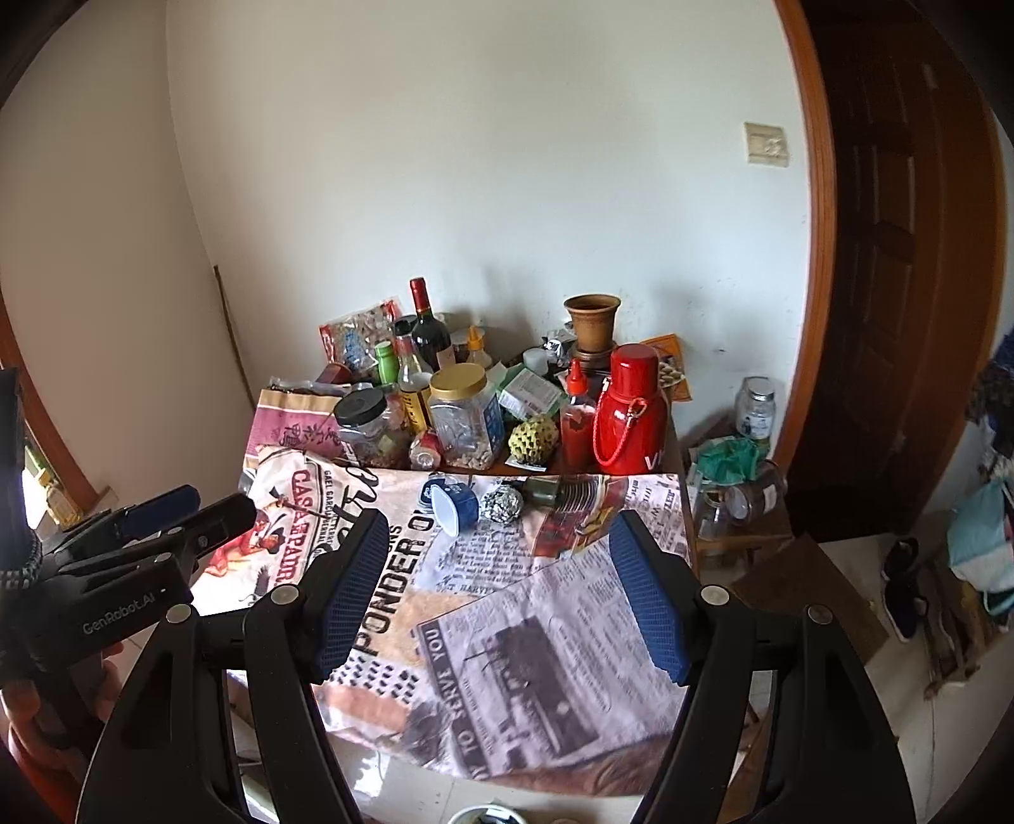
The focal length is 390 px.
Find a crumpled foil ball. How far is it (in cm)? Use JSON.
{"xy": [502, 506], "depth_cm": 51.4}
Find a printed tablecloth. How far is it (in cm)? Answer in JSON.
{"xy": [571, 634], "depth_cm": 37.2}
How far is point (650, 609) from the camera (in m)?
0.08
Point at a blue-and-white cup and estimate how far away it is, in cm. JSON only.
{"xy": [458, 508], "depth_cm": 50.3}
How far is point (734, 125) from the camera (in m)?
0.45
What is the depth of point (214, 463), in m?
0.92
